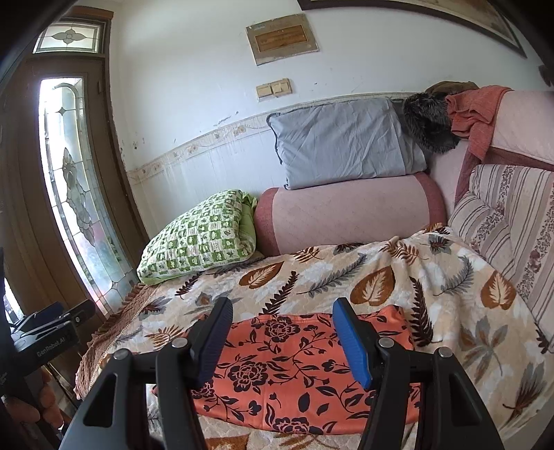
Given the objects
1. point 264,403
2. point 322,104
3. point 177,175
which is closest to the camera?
point 264,403

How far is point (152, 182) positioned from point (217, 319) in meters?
1.419

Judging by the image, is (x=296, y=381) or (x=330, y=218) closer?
(x=296, y=381)

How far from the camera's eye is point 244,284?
0.678m

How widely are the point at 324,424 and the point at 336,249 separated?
58.9 cm

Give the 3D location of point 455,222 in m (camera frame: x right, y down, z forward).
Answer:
(0.665, -0.085, 0.608)

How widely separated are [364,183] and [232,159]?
666 millimetres

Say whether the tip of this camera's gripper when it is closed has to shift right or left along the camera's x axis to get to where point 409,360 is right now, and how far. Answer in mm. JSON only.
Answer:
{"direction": "right", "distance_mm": 48}

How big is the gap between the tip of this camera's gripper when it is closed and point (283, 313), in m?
0.411

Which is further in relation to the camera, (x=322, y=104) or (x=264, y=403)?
(x=322, y=104)

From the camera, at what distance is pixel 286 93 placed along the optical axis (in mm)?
846

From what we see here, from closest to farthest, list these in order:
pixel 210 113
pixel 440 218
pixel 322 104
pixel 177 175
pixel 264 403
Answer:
pixel 264 403 → pixel 440 218 → pixel 322 104 → pixel 210 113 → pixel 177 175

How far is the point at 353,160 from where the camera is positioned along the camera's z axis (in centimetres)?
79.5

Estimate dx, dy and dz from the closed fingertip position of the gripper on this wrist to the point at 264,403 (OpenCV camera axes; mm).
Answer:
(-28, 214, 137)

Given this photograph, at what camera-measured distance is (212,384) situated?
1.039 feet

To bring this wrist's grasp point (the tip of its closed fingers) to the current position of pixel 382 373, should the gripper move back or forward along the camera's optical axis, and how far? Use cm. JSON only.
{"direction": "back", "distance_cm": 6.8}

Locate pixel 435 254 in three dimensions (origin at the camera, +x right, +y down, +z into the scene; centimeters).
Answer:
(47.6, 3.3, 52.8)

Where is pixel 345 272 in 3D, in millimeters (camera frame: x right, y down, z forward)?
(190, 83, 603)

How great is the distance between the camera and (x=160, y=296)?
707 mm

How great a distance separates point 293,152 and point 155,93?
0.989 m

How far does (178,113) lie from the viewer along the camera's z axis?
37.68 inches

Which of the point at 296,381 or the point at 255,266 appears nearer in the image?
the point at 296,381

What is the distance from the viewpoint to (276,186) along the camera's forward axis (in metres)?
1.044

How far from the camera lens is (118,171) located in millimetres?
1011

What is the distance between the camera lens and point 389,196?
2.386 feet

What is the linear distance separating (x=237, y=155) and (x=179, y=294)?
0.728 meters

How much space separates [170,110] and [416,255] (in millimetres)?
1399
